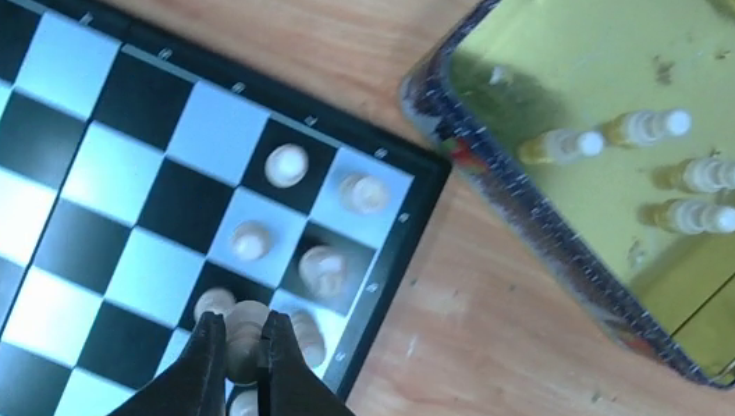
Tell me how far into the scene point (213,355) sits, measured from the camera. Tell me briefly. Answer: 105 mm, roughly.
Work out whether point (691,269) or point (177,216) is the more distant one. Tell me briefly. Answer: Point (691,269) is further.
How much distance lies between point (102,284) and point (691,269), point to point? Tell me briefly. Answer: Estimated: 259 mm.
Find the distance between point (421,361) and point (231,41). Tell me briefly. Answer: Straight line: 163 mm.
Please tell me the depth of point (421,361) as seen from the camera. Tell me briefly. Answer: About 272 mm from the camera.
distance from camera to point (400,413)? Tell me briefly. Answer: That's 271 mm.
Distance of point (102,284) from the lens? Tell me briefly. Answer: 226 mm, roughly.
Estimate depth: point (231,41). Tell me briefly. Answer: Depth: 252 mm.
